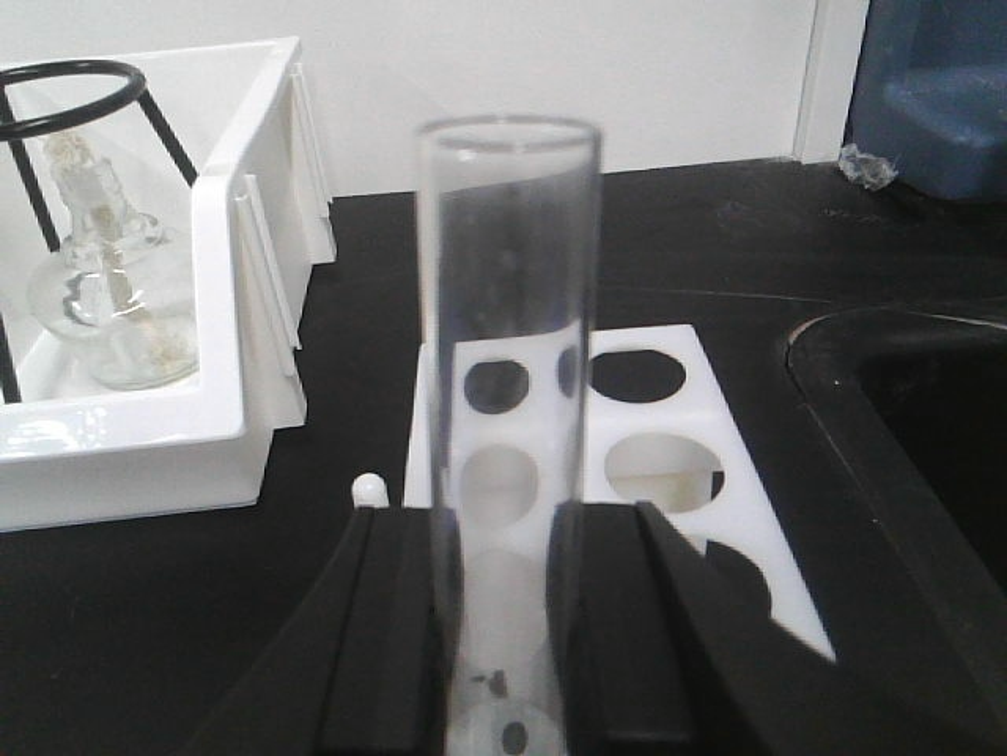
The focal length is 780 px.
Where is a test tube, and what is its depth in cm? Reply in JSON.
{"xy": [509, 185], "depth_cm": 7.7}
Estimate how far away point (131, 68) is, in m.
0.314
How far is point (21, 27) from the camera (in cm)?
44.8
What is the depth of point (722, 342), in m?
0.362
